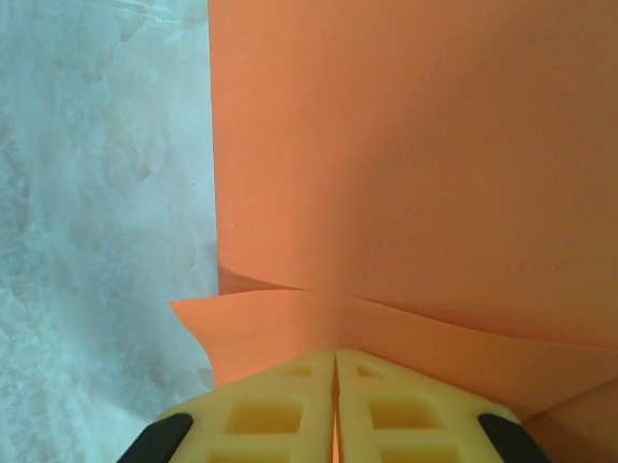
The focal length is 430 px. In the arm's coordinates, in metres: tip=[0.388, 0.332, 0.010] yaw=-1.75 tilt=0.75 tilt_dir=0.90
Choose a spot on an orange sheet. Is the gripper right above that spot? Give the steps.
Orange sheet: at (447, 123)
Spot straight below the gripper: (346, 364)
Gap right in the picture ≈ 0.023 m
Gap up in the picture ≈ 0.052 m
Picture right, in the arm's axes = (cos(yaw), sin(yaw)) = (cos(-1.75), sin(-1.75)) = (-0.178, -0.984)
Picture up, in the arm's axes = (-sin(yaw), cos(yaw)) = (0.984, -0.178)
Move = gap right × picture right + gap up × picture up = 0.023 × (-0.178, -0.984) + 0.052 × (0.984, -0.178) = (0.047, -0.032) m
New position = tip + move = (0.388, 0.332) + (0.047, -0.032) = (0.435, 0.300) m
Distance to move = √(0.047² + (-0.032)²) = 0.057 m
Lined up (within 0.02 m)? 0.057 ≥ 0.02, so no
